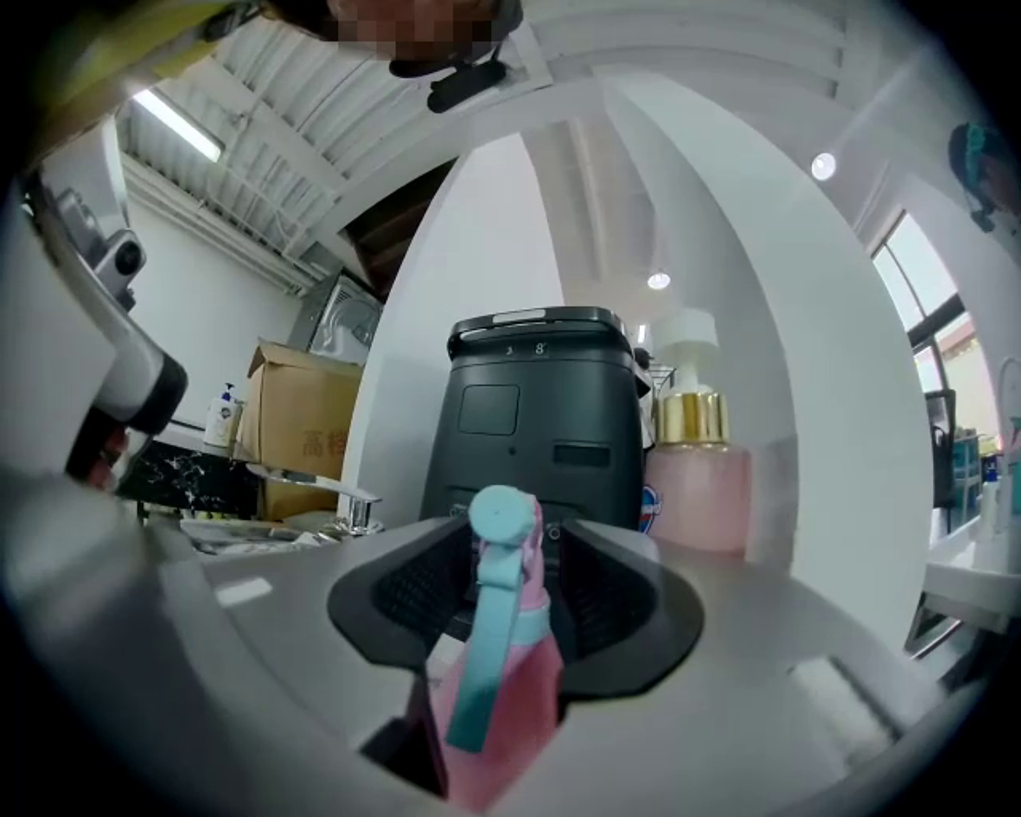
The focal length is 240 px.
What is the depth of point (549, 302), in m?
2.383
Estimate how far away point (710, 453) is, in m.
0.085
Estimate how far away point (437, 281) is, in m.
0.839
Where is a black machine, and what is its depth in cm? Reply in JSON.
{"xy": [540, 415], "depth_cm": 51.6}
